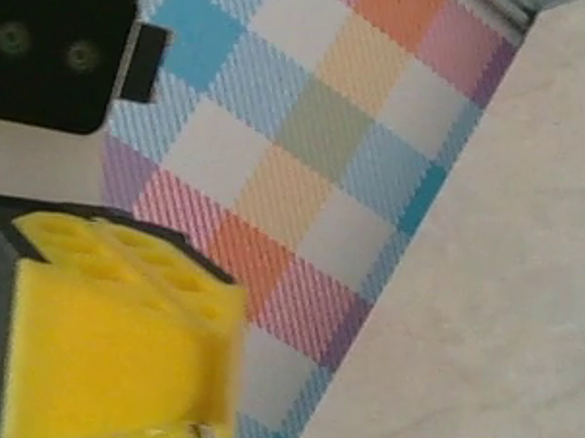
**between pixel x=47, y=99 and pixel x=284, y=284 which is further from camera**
Pixel x=284, y=284

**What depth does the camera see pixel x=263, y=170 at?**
0.810m

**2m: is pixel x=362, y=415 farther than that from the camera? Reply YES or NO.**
NO

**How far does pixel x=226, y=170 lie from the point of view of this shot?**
0.796m

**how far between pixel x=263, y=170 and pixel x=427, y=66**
0.231m

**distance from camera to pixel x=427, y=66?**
0.876m

